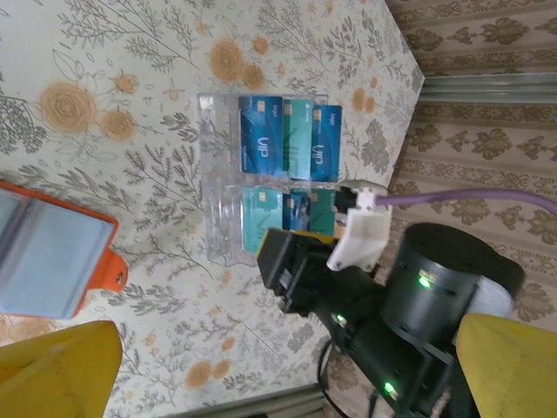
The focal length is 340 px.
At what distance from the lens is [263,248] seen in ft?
1.080

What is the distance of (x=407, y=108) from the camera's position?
2.374 ft

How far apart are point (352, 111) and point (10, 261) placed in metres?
0.505

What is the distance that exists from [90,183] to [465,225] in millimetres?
658

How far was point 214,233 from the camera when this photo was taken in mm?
422

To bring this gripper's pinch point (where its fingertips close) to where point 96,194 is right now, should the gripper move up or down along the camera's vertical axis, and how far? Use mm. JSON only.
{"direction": "up", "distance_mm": 48}

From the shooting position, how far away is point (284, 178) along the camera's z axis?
40.1cm

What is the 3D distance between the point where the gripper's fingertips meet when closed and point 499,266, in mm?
156

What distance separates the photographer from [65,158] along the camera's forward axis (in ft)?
0.941

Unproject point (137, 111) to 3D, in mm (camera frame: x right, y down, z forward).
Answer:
(-137, -93, 321)

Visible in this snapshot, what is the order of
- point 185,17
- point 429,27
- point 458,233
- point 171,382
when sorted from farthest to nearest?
1. point 429,27
2. point 171,382
3. point 185,17
4. point 458,233

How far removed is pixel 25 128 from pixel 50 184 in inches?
1.85

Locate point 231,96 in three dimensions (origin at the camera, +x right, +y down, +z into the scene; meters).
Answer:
(-0.058, -0.132, 0.394)

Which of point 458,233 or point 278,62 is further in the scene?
point 278,62

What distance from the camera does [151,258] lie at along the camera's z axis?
367 mm

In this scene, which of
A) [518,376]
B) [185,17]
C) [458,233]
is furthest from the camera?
[185,17]

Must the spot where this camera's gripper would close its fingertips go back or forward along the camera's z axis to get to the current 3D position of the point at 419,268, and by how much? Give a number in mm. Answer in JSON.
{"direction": "forward", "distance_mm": 100}

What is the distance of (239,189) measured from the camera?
1.427 ft

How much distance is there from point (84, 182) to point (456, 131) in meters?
0.727

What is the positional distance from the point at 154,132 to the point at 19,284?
6.89 inches

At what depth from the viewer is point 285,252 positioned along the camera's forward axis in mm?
298

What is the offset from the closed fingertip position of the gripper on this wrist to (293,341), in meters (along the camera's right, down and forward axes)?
(0.020, 0.203, 0.514)

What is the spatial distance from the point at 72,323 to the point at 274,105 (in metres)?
0.293

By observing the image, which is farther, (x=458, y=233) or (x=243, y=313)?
(x=243, y=313)

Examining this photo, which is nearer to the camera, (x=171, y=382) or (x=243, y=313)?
(x=171, y=382)

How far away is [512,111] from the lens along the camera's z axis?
68.2 centimetres

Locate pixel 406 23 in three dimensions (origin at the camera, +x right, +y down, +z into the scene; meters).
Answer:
(0.234, -0.349, 0.632)
